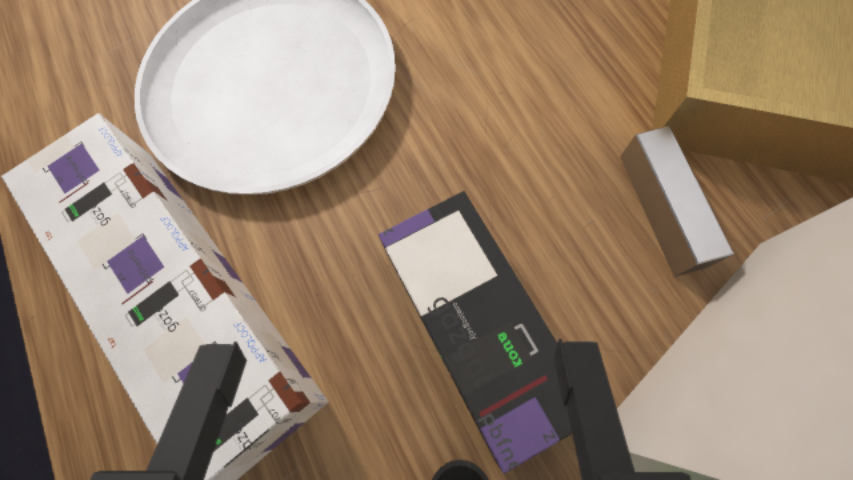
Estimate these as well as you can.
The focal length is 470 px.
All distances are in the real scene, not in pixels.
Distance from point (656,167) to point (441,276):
5.8 inches
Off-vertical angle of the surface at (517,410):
90°
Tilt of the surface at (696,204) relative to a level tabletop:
0°
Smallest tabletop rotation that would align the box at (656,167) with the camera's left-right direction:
75°
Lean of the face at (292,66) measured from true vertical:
90°
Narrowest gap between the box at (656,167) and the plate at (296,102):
6.4 inches
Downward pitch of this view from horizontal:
71°
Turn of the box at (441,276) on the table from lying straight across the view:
62°
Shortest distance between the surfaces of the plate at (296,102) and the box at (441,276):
2.6 inches
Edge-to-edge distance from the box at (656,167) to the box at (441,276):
3.7 inches
